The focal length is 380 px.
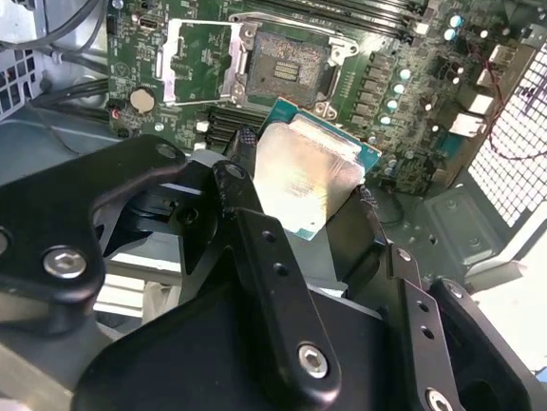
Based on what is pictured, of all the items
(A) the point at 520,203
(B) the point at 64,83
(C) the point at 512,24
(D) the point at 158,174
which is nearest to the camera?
(D) the point at 158,174

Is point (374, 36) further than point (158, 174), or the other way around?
point (374, 36)

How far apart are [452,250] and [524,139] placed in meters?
0.090

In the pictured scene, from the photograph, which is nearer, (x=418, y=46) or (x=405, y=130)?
(x=418, y=46)

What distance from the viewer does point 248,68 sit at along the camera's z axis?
0.298 meters

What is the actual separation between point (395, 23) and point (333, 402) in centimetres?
28.3

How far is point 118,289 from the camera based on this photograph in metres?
0.495

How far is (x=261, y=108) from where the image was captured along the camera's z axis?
32.1 centimetres

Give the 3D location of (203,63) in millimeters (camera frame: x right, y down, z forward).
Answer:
(-56, -114, 301)

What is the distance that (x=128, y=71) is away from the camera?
0.306m

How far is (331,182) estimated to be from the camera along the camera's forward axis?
14.5cm

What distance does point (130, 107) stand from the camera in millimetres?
324

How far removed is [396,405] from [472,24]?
29.8 cm

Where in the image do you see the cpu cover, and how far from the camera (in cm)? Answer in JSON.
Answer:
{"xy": [187, 61], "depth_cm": 30.0}

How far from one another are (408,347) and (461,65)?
11.14 inches

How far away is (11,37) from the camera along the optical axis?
21.4 centimetres

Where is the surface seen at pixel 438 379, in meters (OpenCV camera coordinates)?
(0.031, 0.033, 0.072)

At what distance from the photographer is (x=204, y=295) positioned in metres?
0.075
